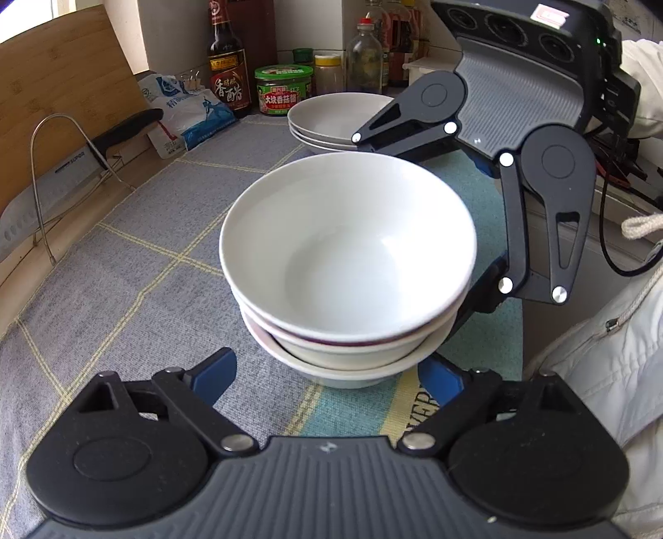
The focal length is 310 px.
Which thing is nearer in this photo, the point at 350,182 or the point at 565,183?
the point at 565,183

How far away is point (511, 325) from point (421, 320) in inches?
5.64

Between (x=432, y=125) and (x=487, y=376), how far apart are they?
0.142 m

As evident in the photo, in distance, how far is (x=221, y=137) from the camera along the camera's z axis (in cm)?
42.3

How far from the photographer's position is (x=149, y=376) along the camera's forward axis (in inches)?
6.78

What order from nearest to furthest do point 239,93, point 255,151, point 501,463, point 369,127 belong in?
point 501,463, point 369,127, point 255,151, point 239,93

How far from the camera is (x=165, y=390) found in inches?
3.18

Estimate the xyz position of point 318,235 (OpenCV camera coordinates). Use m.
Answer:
(-0.005, -0.024, 0.168)

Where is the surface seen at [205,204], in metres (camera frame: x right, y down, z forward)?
(-0.129, -0.078, 0.301)

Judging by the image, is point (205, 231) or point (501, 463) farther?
point (205, 231)

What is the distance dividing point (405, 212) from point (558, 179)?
0.269 feet

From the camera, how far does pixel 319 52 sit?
49.8cm

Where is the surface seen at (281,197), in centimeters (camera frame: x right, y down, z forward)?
(-2.4, -4.2, 15.4)

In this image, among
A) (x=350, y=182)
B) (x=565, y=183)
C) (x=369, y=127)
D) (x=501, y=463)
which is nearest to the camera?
(x=501, y=463)

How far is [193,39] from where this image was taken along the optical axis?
41.7cm

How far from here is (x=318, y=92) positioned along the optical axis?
1.672 ft

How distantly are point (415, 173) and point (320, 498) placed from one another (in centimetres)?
14.2

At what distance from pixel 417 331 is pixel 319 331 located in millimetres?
33

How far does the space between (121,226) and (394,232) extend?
0.964ft

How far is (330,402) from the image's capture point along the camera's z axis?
164 mm

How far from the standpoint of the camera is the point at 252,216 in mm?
146

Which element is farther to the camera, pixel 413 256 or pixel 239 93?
pixel 239 93

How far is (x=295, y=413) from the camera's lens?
6.35 inches
